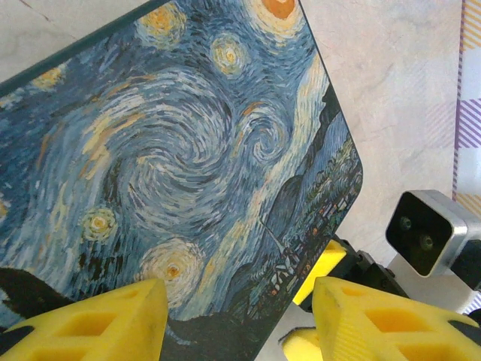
### Distance and direction, both horizontal and vertical, from the gripper's aim to the box @ (173, 150)?
2.0 cm to the left, then 4.1 cm up

### Determine the axial distance between the fingertips and the box @ (173, 150).
1.8 cm

